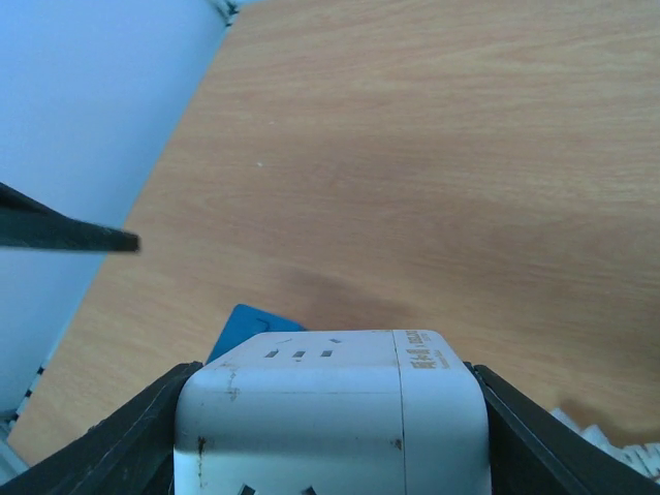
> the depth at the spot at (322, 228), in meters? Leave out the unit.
0.391
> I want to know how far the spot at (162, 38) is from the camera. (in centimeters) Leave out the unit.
64.1
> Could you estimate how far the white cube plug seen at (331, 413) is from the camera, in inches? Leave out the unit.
2.8
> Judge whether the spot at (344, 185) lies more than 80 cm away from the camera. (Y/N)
N
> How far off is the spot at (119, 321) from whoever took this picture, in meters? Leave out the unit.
0.468
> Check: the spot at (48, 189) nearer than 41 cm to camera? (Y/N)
N
